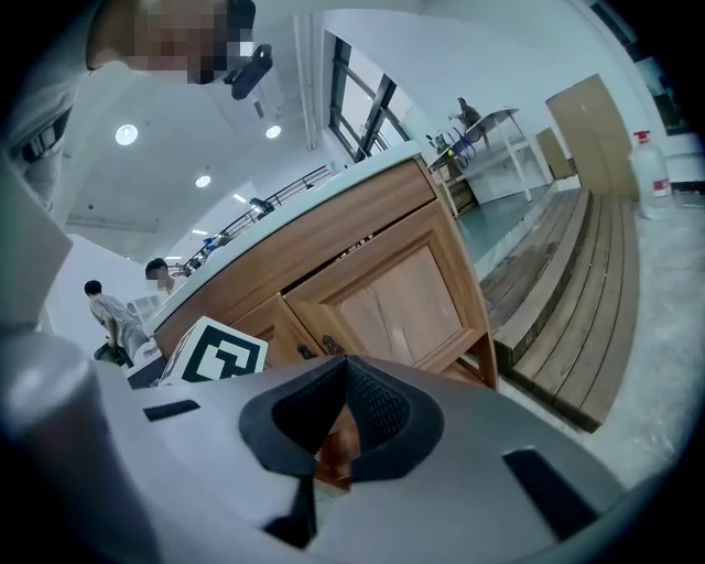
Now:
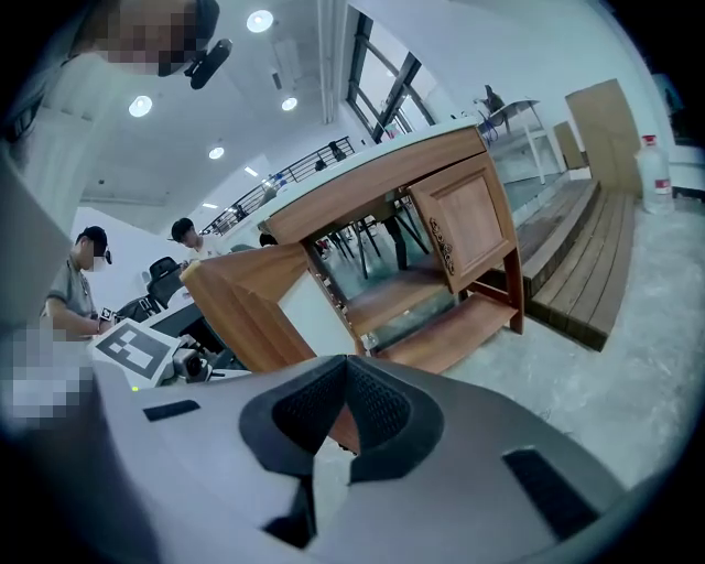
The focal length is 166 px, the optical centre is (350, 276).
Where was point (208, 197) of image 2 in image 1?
[197, 224]
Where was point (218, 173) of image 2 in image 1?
[206, 200]
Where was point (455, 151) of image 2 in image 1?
[370, 214]
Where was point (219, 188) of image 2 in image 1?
[208, 215]
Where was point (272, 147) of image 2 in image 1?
[258, 174]
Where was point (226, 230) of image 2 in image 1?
hidden
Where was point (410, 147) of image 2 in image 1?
[284, 228]
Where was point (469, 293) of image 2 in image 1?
hidden
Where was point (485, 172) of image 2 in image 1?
[430, 237]
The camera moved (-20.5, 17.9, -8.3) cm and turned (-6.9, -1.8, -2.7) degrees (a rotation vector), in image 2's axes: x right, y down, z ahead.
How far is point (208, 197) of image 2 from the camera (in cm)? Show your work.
Match in image 1: (197, 224)
Lens distortion: too large to triangulate
Estimated depth ≈ 466.3 cm
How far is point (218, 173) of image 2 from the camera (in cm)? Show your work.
Match in image 1: (206, 200)
Lens distortion: too large to triangulate
Estimated depth ≈ 431.0 cm
